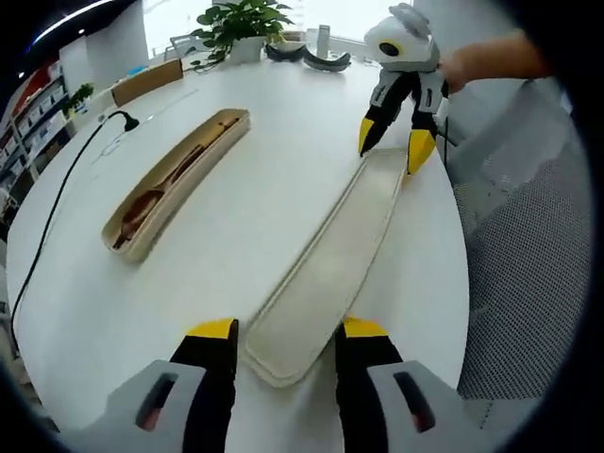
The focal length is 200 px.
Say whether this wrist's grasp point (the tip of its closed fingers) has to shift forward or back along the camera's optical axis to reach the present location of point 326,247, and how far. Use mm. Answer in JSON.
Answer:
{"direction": "forward", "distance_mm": 26}

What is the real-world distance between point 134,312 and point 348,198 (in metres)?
0.217

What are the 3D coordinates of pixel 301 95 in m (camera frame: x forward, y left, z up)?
(0.348, -0.015, 0.274)

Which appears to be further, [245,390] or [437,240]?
[437,240]

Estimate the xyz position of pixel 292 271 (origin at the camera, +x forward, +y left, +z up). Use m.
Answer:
(0.138, 0.002, -0.030)

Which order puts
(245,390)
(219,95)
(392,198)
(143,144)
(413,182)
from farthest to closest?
(219,95) → (143,144) → (413,182) → (392,198) → (245,390)

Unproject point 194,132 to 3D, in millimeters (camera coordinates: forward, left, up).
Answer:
(206, 124, 119)

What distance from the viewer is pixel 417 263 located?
154 millimetres

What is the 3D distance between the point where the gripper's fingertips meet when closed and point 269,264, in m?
0.037

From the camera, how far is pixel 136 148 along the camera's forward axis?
0.773ft

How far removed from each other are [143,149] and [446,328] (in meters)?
0.443

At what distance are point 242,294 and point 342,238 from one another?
8.7 centimetres

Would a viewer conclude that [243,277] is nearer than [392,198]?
Yes

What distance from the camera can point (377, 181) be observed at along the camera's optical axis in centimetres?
18.7

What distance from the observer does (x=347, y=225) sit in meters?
0.162

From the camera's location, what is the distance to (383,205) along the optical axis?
0.543 ft

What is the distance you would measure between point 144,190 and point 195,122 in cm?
18.1

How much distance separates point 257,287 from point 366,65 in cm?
129.7

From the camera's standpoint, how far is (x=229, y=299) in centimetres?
13.0

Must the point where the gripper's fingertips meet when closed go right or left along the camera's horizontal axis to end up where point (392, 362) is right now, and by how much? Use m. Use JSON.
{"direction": "right", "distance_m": 0.044}

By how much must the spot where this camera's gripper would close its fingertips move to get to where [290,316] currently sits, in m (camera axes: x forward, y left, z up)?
(-0.008, 0.000, -0.004)

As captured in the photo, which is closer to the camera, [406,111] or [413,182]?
[413,182]

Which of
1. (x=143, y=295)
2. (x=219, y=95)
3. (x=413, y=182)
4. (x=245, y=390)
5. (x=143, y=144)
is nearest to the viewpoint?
(x=245, y=390)

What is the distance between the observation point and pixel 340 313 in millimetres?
114

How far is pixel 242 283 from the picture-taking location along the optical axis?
0.138m

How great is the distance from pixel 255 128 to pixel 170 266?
21.4 centimetres

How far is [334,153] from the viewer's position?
0.757ft
